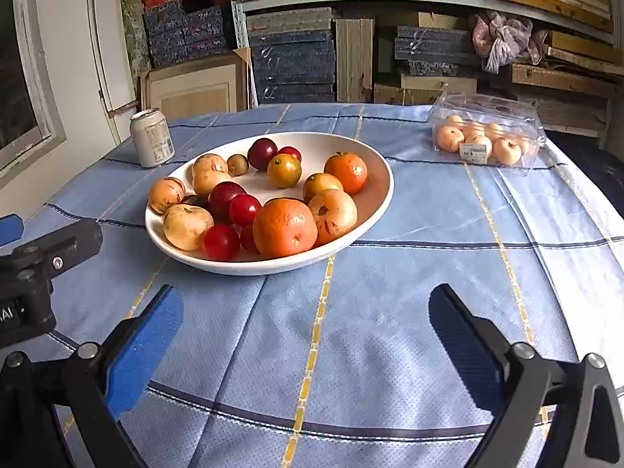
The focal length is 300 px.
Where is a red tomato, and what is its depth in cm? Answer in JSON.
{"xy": [221, 240], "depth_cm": 23.8}
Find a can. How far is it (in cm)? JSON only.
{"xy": [148, 125], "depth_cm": 42.3}
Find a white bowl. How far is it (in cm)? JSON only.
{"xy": [316, 147], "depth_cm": 39.3}
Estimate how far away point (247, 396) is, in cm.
15.8
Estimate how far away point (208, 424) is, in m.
0.141
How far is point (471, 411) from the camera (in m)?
0.128
